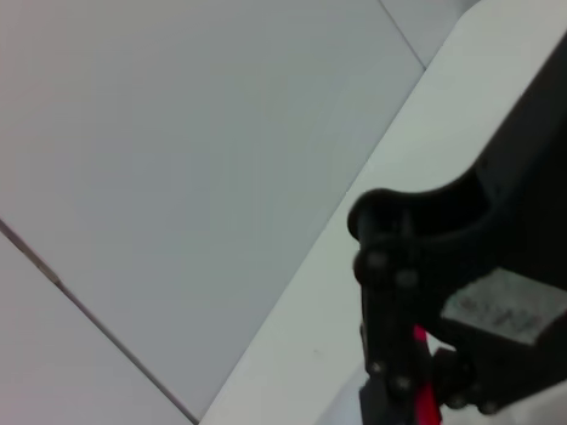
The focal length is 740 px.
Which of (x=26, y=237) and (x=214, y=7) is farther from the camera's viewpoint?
(x=214, y=7)

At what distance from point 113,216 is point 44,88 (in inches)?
2.96

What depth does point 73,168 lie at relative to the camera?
0.39 m

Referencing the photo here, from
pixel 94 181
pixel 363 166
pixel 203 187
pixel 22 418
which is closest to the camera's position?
pixel 22 418

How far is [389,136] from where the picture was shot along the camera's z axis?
0.58 metres

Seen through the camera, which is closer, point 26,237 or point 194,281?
point 26,237

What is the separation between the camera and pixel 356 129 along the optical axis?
562mm

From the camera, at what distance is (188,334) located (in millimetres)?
423

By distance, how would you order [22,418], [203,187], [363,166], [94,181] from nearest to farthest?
[22,418] < [94,181] < [203,187] < [363,166]

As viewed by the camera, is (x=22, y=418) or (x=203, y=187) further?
(x=203, y=187)

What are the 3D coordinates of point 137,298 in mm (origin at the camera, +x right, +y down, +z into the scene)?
(-79, 47, 402)

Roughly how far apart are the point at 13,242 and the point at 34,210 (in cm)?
1.9

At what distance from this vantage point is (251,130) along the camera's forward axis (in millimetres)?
483

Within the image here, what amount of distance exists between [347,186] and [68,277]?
237mm

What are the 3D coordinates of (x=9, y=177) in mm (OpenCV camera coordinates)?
(-133, -17, 361)

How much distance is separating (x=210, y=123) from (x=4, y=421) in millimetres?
208

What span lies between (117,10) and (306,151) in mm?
163

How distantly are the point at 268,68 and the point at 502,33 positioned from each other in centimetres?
21.6

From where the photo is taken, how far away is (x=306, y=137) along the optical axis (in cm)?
52.0

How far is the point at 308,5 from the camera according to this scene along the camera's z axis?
21.36 inches

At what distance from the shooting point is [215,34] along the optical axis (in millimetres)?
472

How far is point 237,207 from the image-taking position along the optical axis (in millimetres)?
463

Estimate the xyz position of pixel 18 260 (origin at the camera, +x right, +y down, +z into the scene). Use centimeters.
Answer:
(-12.8, 2.3, 35.9)
